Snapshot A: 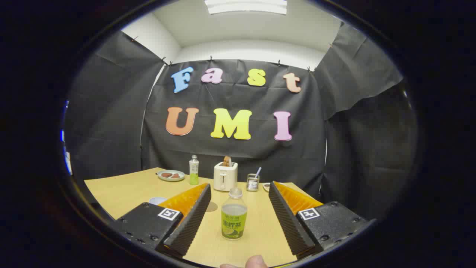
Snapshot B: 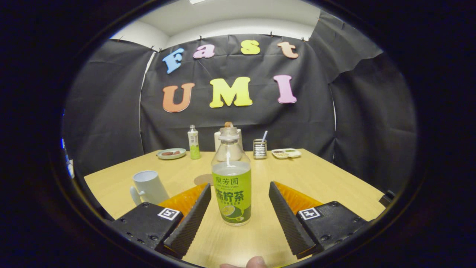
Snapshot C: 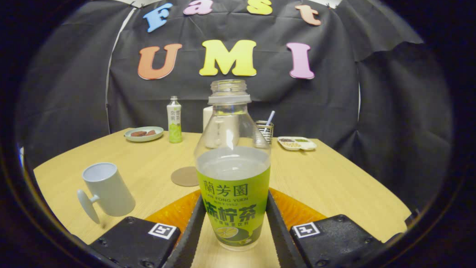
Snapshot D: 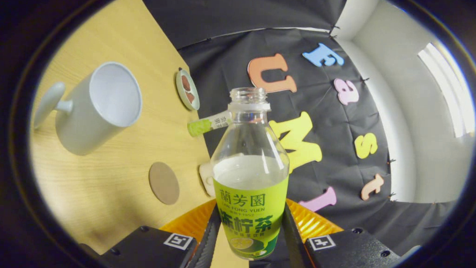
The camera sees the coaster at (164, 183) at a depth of 29.0 centimetres.
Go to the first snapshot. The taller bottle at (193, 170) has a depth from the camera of 67.7 centimetres.
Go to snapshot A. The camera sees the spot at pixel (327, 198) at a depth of 66.1 centimetres.
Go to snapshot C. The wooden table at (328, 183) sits 29.4 centimetres from the camera.
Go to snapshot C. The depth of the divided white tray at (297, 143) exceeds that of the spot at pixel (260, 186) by 43.5 centimetres.
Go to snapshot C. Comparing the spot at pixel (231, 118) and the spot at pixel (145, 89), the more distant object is the spot at pixel (145, 89).
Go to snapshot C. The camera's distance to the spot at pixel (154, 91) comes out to 75.7 centimetres.
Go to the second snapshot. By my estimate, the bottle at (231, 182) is 15.2 centimetres from the camera.
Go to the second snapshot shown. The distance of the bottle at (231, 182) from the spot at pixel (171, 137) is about 91.1 centimetres.
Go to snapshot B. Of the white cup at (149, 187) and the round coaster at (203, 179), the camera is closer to the white cup.
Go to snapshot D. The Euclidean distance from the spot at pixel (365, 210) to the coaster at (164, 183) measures 125.8 centimetres.
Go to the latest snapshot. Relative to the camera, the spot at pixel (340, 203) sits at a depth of 67.0 centimetres.
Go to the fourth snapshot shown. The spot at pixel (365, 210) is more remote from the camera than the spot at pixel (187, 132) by 11.3 centimetres.
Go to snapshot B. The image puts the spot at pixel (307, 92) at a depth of 76.5 centimetres.
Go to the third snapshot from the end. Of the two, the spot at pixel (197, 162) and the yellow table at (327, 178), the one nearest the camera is the yellow table at (327, 178).
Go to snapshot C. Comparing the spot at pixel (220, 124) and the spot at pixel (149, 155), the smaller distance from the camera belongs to the spot at pixel (220, 124).
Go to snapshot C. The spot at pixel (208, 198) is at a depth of 10.8 centimetres.
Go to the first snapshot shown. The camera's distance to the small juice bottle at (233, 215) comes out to 19.2 centimetres.
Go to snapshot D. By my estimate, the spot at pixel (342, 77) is 84.7 centimetres from the camera.
